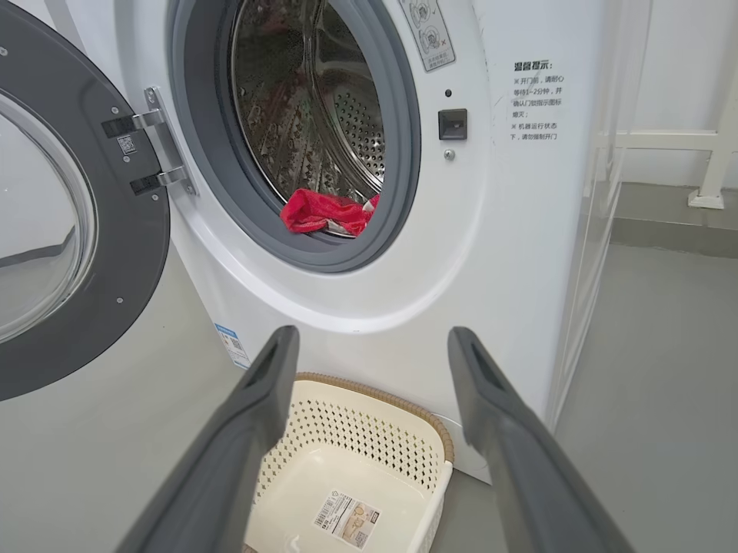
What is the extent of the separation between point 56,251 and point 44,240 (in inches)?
0.73

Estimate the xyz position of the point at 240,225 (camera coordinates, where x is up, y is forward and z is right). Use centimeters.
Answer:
(7.1, 52.2, -18.0)

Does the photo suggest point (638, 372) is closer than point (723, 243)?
Yes

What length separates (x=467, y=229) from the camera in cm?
32.1

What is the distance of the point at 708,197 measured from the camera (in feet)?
2.856

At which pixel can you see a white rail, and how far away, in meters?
(715, 142), 0.814 meters

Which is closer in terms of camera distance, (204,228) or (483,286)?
(483,286)

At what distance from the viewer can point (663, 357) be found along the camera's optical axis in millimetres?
637

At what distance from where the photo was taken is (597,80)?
8.50 inches

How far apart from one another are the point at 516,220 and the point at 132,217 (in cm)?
47.5

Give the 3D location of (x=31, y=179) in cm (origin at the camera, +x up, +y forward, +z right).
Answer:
(11.5, 42.4, -39.8)

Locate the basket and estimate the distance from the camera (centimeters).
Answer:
[361, 428], 54.5 centimeters

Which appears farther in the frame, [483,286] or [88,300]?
[88,300]

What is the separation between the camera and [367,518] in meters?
0.485

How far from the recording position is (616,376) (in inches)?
24.51

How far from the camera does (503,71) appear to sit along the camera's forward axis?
0.236 meters

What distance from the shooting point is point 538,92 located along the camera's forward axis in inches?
9.14

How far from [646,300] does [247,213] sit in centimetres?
77.4

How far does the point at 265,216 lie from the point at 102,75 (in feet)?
0.823
